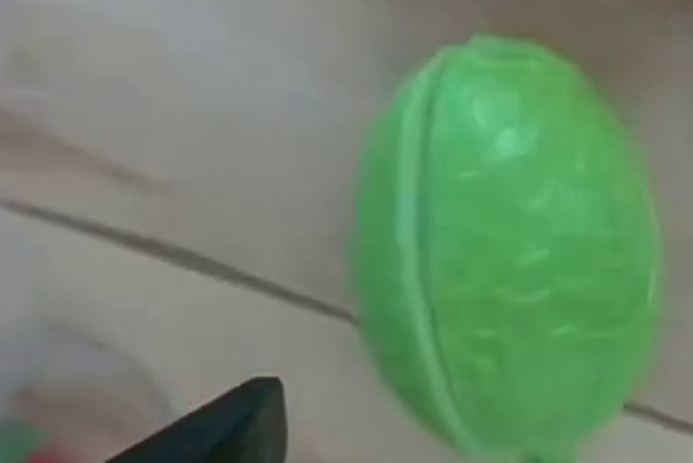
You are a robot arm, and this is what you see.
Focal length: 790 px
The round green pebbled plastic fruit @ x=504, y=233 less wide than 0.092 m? Yes
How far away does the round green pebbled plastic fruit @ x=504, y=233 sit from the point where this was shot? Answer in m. 0.110
